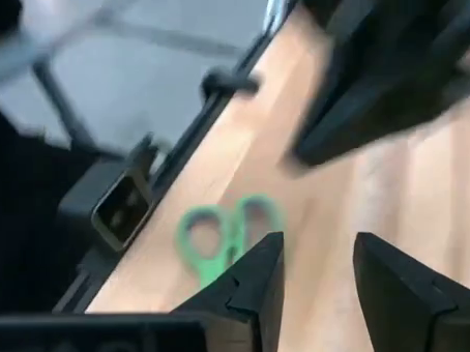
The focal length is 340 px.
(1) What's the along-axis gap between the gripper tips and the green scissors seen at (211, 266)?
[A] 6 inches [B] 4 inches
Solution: [B] 4 inches
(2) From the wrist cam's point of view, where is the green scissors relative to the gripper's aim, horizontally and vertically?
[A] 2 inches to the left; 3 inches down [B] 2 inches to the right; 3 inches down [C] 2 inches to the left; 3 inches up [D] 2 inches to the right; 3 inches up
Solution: [A] 2 inches to the left; 3 inches down
